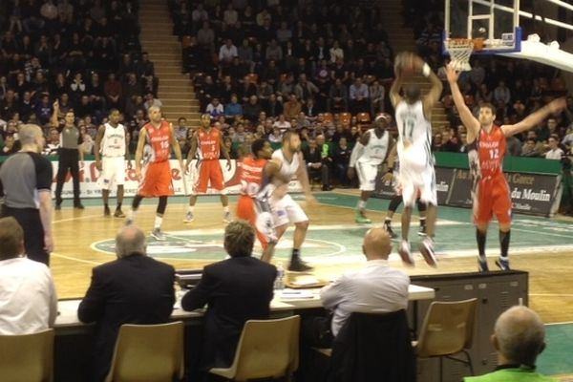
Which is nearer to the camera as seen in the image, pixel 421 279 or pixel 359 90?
pixel 421 279

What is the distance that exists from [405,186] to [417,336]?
4.97 meters

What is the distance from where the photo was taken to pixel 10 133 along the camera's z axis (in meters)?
23.6

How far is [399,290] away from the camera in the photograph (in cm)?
695

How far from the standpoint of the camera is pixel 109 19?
29859 mm

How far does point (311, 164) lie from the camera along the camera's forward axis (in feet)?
87.8

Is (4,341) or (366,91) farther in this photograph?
(366,91)

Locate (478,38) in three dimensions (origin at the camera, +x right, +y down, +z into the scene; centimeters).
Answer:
(343, -271, 1866)

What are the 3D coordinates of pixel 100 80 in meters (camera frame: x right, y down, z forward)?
(-5.00, -2.97, 28.16)

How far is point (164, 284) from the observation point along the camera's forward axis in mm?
6902

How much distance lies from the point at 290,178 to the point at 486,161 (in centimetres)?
227

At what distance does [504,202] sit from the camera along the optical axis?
1205 centimetres

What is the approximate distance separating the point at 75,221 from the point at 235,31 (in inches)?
529

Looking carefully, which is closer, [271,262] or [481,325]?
[481,325]

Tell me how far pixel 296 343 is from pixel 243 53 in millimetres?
24191

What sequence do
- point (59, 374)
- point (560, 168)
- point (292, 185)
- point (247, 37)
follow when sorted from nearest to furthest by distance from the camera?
point (59, 374), point (560, 168), point (292, 185), point (247, 37)

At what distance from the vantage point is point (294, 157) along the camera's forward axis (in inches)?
479

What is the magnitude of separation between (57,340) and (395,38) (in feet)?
92.9

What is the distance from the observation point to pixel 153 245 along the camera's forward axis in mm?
15703

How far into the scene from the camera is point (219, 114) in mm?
28609

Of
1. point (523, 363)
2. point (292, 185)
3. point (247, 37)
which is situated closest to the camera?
point (523, 363)

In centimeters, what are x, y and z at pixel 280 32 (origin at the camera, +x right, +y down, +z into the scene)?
(-19, -480, 3180)

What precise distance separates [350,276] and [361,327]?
398mm
